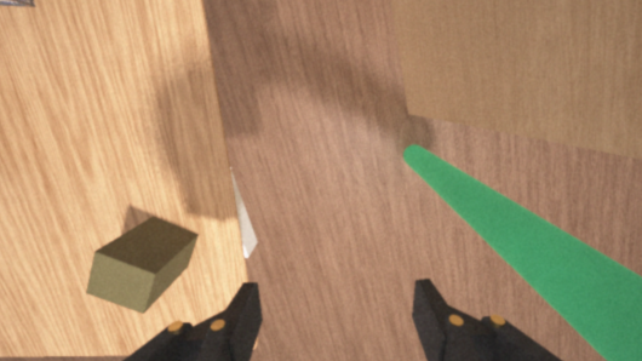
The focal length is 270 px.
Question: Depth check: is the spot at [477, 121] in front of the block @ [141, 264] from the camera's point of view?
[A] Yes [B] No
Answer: B

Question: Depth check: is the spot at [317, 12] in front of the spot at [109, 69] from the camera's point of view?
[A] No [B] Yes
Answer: A

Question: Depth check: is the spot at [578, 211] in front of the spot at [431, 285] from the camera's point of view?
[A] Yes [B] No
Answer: B

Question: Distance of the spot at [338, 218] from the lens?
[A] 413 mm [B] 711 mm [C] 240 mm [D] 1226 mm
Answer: D

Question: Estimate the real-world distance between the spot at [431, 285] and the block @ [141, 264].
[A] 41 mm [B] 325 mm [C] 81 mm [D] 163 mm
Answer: D

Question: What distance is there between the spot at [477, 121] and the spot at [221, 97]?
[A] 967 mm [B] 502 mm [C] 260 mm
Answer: A

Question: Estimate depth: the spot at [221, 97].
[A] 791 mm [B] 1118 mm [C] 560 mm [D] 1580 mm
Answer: B

